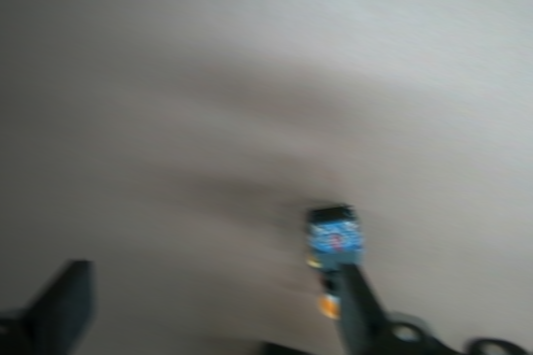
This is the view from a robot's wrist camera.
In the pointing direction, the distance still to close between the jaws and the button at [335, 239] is 13.8 centimeters.
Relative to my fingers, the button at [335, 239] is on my right.
